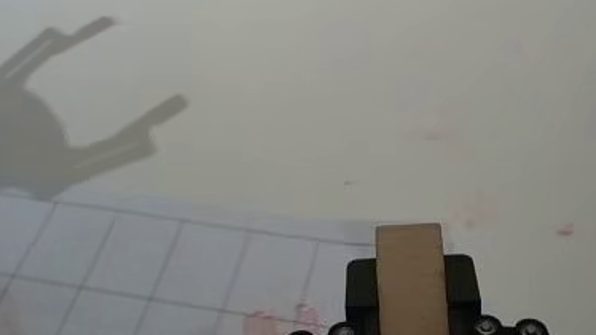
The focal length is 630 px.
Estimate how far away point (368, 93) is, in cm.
33.7
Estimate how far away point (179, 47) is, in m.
0.36
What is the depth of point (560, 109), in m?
0.33
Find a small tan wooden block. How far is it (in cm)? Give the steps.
Pixel: (411, 257)
Endpoints: (380, 316), (447, 313)
Span in the image = sqrt((447 - 380)**2 + (316 - 313)**2) = 67 px
True span ~ 1.6 cm
Distance from the camera = focal length * true span / span in the image = 630 * 1.6 / 67 = 15.0 cm
